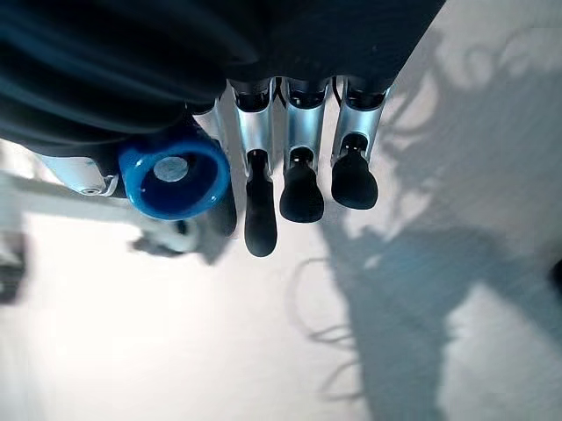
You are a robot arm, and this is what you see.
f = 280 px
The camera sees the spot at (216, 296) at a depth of 54.1 centimeters.
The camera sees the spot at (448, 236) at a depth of 38.4 centimeters.
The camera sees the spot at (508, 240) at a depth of 35.6 centimeters.
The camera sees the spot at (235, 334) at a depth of 51.8 centimeters.
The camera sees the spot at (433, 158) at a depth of 39.2 centimeters.
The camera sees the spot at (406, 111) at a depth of 40.1 centimeters.
